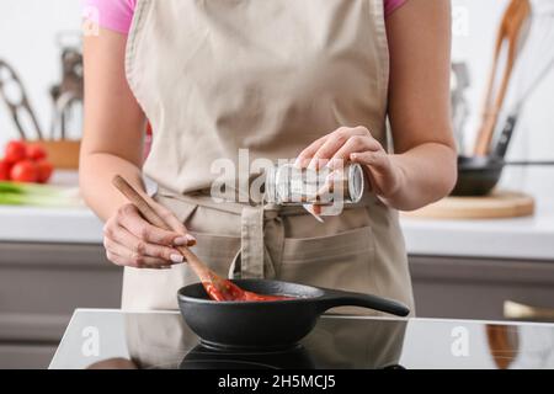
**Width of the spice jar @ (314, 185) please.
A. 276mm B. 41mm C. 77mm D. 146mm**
B

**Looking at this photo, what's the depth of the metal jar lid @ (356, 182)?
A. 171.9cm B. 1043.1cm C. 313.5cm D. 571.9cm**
A

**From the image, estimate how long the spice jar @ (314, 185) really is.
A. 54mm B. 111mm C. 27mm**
B

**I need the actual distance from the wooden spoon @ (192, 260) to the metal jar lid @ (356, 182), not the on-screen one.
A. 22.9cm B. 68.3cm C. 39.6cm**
A

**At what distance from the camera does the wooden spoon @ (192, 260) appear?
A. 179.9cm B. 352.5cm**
A

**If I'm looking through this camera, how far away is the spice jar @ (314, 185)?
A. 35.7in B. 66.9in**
B

